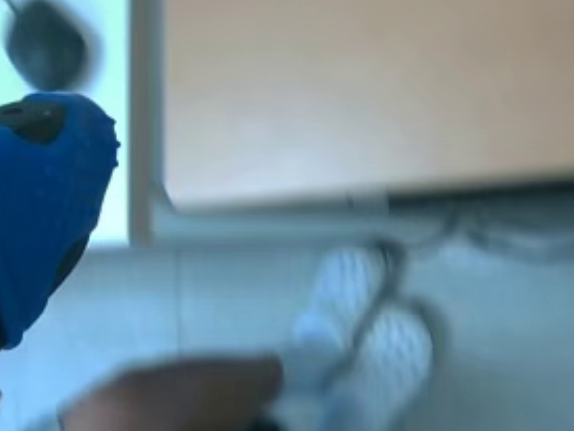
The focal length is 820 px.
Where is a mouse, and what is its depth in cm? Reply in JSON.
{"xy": [44, 40], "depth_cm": 62.5}
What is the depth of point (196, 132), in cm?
57.3
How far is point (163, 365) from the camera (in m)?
0.90
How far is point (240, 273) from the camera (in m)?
1.41
